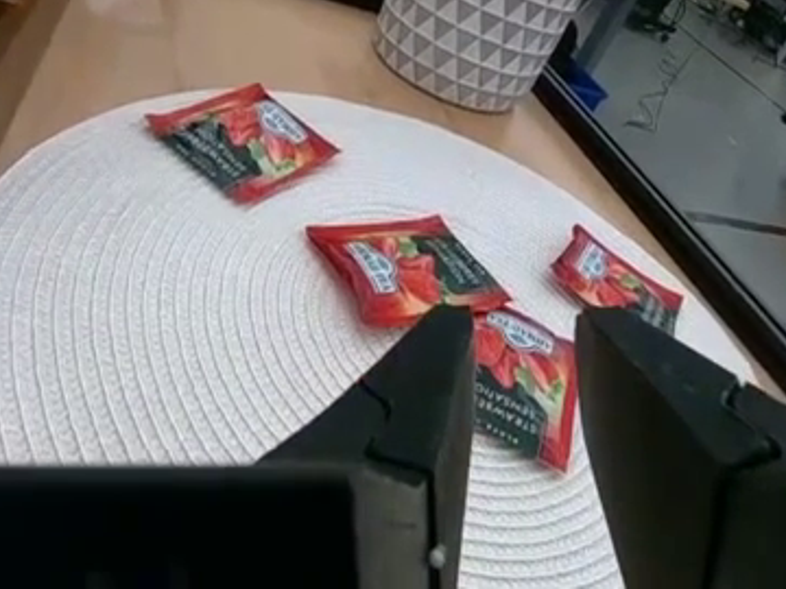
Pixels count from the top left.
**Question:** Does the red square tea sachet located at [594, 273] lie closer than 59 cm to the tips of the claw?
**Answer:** Yes

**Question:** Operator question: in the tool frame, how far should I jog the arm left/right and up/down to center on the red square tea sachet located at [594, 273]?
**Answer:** 6.5 cm to the right and 11.5 cm down

